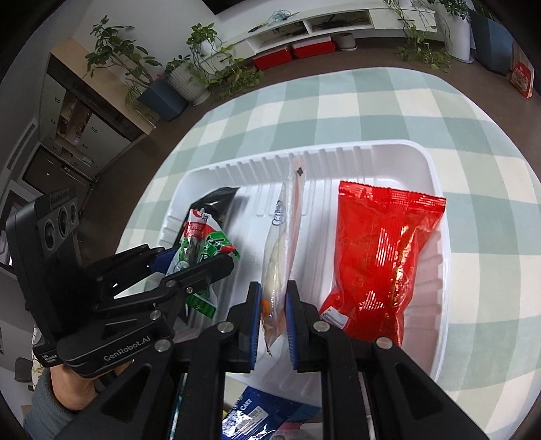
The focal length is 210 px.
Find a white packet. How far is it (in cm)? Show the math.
Position in the image: (280, 245)
Endpoints: (264, 251), (294, 255)
Apparent size = √((294 - 264)² + (255 - 251)²) = 30 px
Actual size ≈ 1.8 cm
Distance from the camera = focal length · actual size / apparent size = 210 · 1.8 / 30 = 12.6 cm
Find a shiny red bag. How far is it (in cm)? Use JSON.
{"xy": [384, 226], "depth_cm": 10.8}
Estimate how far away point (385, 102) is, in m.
0.189
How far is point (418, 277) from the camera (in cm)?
11.7
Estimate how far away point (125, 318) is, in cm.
8.8
